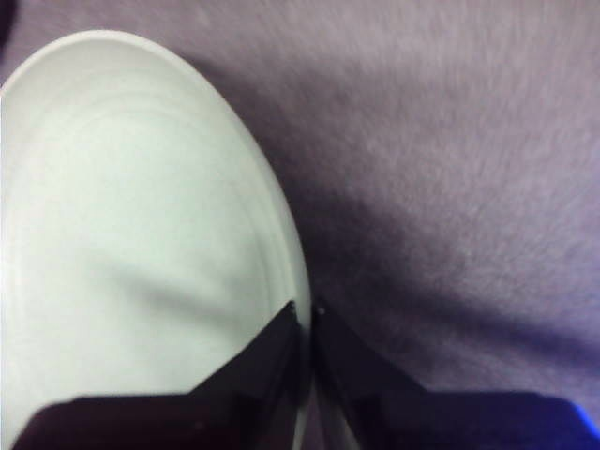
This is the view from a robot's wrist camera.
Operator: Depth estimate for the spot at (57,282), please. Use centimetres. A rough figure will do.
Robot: 21cm.
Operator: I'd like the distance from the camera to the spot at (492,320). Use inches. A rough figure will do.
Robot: I'd estimate 5in.
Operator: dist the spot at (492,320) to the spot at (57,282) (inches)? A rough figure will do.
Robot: That's roughly 8in.
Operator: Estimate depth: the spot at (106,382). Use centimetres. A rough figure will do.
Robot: Estimated at 19cm.
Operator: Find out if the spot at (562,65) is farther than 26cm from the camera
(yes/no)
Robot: no
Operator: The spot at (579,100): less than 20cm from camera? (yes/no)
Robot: yes
